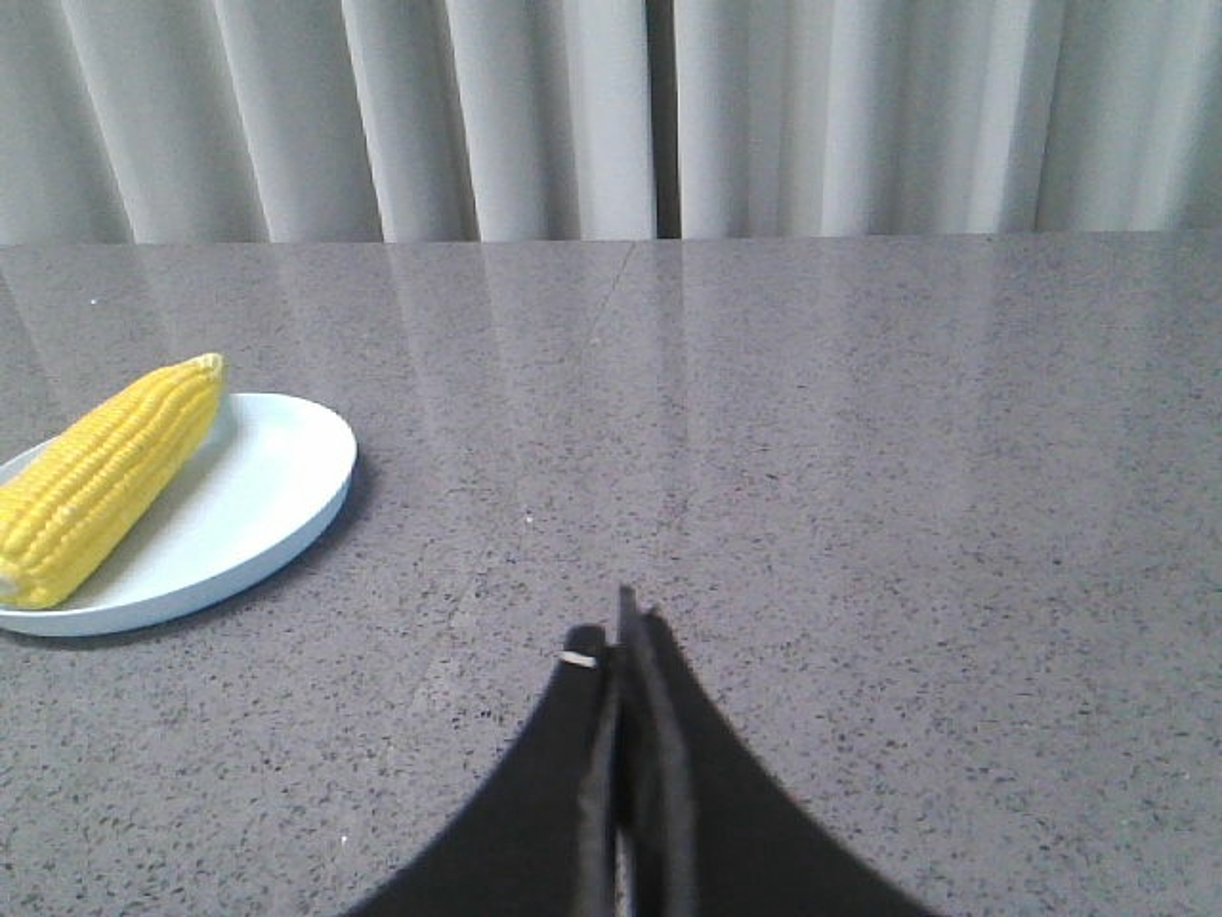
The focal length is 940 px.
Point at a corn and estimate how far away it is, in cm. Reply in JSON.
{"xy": [69, 507], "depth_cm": 39.5}
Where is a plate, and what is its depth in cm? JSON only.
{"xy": [260, 488], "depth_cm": 46.8}
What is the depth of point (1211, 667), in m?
0.325
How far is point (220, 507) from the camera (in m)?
0.455
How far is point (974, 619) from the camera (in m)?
0.355
